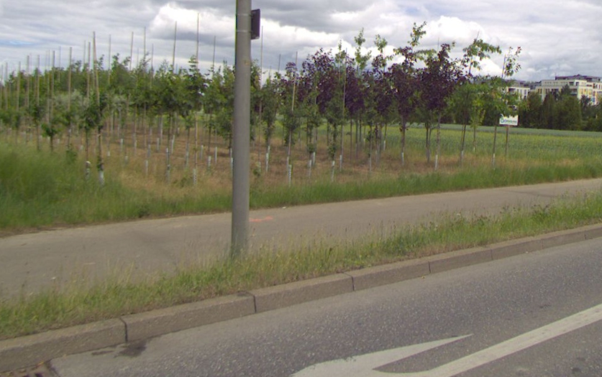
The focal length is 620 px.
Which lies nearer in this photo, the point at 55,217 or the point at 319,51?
the point at 55,217

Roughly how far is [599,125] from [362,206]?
68316mm

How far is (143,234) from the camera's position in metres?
10.3

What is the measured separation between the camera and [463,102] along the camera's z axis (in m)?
25.6

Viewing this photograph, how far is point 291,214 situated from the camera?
12.6 metres

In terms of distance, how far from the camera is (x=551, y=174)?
2078 centimetres

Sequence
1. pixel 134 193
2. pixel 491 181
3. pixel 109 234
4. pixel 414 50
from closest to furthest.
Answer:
pixel 109 234 < pixel 134 193 < pixel 491 181 < pixel 414 50

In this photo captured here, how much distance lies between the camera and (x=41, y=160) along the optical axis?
57.0 feet

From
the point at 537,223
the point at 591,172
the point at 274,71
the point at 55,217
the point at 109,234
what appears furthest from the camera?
the point at 274,71

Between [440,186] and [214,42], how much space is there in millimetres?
9323

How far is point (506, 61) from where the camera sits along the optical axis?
24.2 m

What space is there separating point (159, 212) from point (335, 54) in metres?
22.5

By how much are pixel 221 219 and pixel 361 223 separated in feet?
8.72

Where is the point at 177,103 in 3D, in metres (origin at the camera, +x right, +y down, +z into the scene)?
(-3.54, -2.39, 18.18)

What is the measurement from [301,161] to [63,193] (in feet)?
41.9

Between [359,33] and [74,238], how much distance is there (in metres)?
24.0

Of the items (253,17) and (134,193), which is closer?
(253,17)

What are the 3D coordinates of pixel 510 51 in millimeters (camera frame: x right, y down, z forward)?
(8557, -5319, 24134)

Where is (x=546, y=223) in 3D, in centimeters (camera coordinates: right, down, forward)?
(327, 45, 804)

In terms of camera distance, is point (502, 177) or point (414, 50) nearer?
point (502, 177)

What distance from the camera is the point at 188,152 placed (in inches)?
1267

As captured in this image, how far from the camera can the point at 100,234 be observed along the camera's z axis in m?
10.1

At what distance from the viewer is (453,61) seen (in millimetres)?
23947
